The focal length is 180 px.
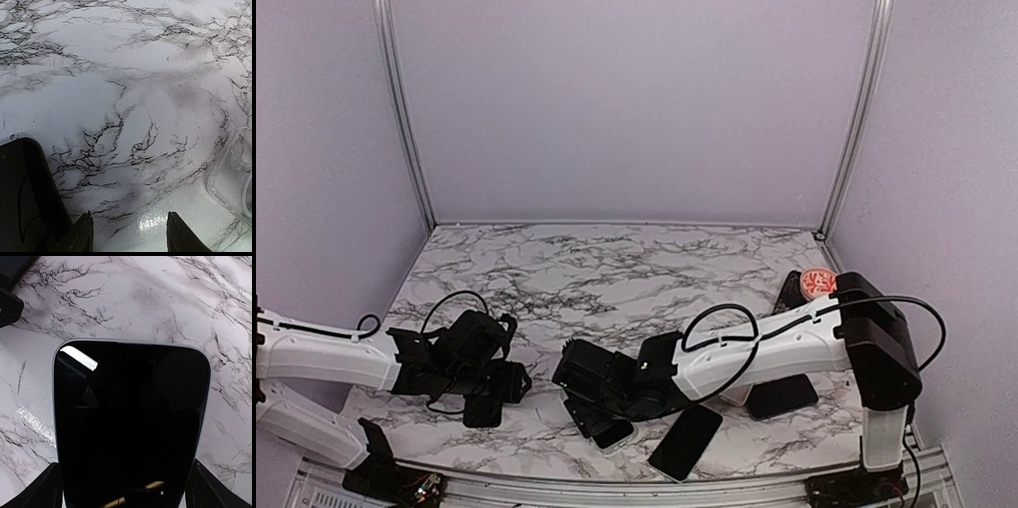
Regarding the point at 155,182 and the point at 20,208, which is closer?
the point at 20,208

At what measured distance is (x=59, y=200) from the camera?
10.7cm

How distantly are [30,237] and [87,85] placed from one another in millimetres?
120

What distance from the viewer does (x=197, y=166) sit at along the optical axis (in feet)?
0.453

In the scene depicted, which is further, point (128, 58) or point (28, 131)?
point (128, 58)

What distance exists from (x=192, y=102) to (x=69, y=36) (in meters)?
0.122

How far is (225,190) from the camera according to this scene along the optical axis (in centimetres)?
13.9

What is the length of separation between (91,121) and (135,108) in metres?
0.035

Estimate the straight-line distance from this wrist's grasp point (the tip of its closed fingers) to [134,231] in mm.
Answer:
37

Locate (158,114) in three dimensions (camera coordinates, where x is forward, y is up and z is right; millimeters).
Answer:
(139, 9, 26)

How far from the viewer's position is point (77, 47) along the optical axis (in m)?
0.136

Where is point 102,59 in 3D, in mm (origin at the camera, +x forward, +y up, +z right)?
(138, 54, -20)

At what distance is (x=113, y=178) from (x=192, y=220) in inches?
3.10

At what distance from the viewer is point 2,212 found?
9.3 cm

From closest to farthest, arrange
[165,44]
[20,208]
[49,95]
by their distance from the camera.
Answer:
1. [20,208]
2. [49,95]
3. [165,44]

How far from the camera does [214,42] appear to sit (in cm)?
17.0

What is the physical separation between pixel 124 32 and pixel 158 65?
0.044 meters

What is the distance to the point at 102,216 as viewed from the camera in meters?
0.116

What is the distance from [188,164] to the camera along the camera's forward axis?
0.136m

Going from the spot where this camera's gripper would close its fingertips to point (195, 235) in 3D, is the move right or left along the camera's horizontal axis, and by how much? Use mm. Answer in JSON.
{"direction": "right", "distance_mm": 29}

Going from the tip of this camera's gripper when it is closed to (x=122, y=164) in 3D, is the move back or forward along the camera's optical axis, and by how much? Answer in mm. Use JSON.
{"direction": "forward", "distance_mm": 35}

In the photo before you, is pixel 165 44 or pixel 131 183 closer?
pixel 131 183

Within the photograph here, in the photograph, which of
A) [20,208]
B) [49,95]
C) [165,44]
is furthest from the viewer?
[165,44]

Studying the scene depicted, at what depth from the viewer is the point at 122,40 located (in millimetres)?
145

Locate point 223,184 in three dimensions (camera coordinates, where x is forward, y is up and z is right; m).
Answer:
(0.140, -0.054, 0.090)

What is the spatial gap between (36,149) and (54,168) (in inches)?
0.75

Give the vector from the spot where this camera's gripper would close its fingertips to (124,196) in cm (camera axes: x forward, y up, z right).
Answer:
(3.1, 0.4, -0.4)
